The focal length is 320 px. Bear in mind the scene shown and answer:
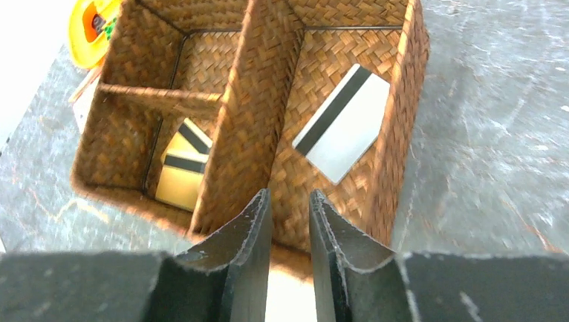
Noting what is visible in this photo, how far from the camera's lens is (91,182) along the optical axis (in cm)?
29.1

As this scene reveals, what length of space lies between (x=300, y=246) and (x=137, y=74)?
227 mm

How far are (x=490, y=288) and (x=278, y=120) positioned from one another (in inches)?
9.74

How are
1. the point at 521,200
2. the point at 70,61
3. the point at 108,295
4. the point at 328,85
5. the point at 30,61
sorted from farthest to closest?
the point at 30,61, the point at 70,61, the point at 328,85, the point at 521,200, the point at 108,295

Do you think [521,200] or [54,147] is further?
[54,147]

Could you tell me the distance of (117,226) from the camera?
0.362 meters

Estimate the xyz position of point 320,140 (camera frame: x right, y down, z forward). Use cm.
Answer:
(2.9, -1.7, 26.0)

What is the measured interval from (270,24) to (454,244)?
0.203 meters

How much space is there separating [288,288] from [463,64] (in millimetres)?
212

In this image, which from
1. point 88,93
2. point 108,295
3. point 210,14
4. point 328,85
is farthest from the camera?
point 88,93

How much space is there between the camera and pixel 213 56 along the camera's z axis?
0.333 meters

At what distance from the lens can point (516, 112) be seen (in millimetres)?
202

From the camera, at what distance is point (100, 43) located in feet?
1.293

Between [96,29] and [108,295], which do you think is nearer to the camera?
[108,295]

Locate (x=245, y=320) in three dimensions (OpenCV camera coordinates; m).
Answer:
(-0.008, 0.033, 0.067)

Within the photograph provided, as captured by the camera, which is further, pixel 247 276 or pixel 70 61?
pixel 70 61

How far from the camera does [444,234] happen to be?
0.688 ft

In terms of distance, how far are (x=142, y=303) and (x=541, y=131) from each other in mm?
240

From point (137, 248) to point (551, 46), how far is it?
39.3 cm

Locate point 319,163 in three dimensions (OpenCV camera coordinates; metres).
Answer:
(0.028, 0.002, 0.257)

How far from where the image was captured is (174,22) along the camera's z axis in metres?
0.332

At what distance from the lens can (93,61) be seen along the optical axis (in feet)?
1.297

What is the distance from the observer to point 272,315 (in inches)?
10.09
